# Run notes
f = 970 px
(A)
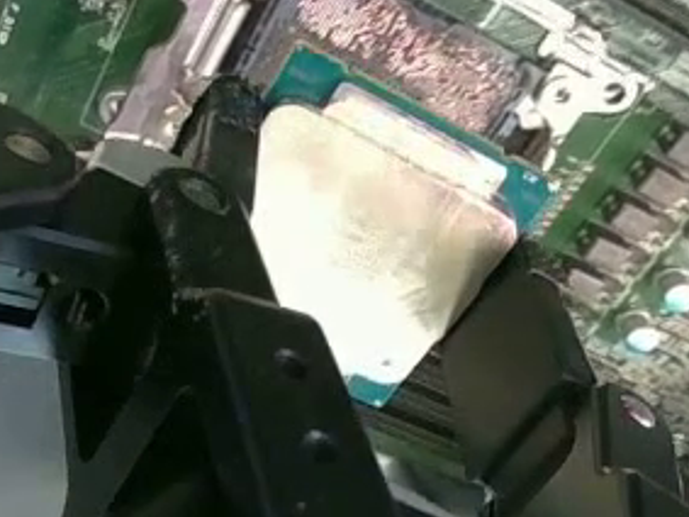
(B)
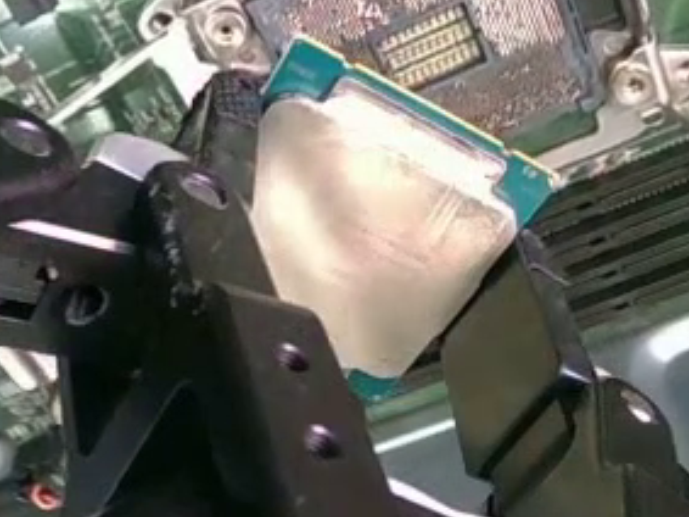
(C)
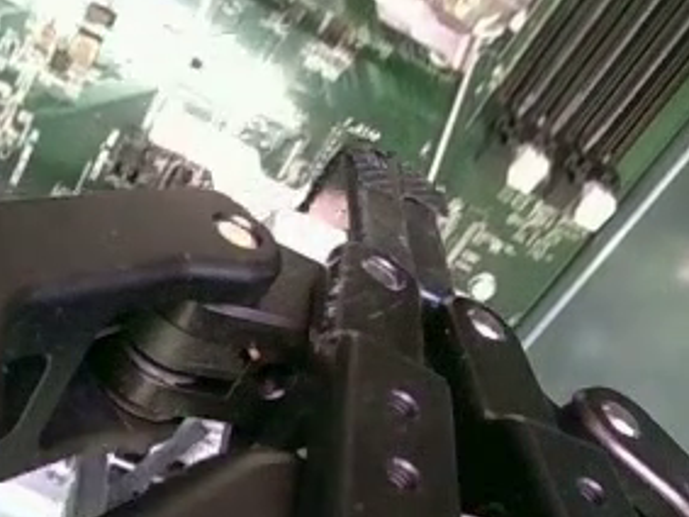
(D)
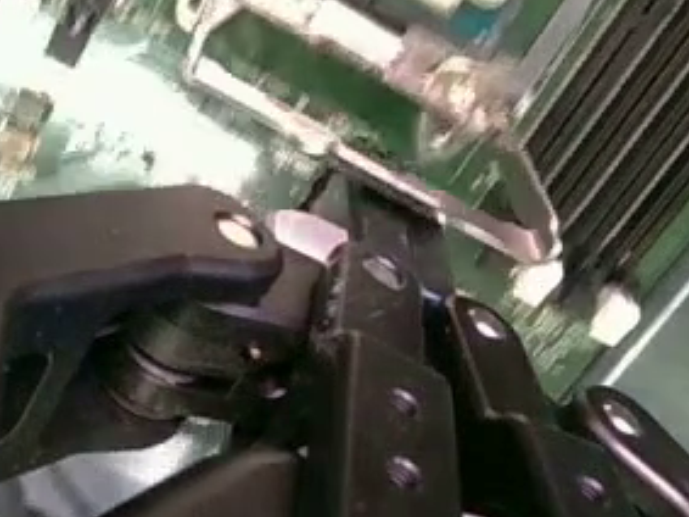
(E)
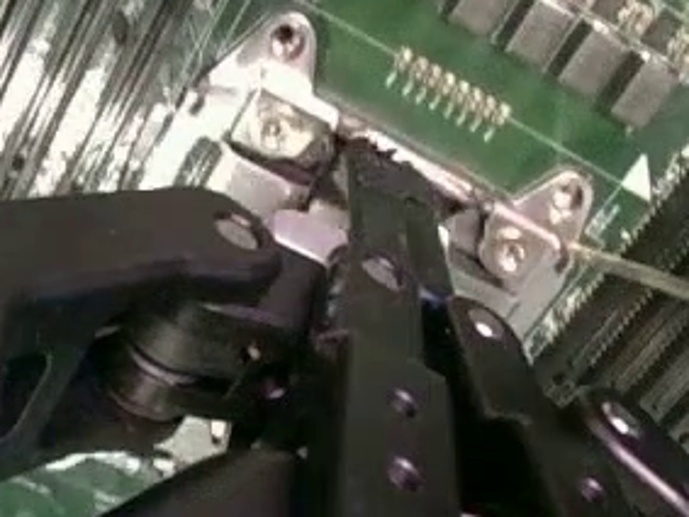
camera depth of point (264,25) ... 15.2 cm
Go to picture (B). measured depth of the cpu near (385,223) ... 14.4 cm
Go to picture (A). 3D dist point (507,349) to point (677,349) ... 13.4 cm
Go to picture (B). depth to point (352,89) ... 13.5 cm
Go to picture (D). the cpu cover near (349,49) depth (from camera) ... 18.8 cm
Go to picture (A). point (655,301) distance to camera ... 24.6 cm
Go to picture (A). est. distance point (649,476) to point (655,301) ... 14.6 cm
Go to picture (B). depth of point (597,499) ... 10.1 cm
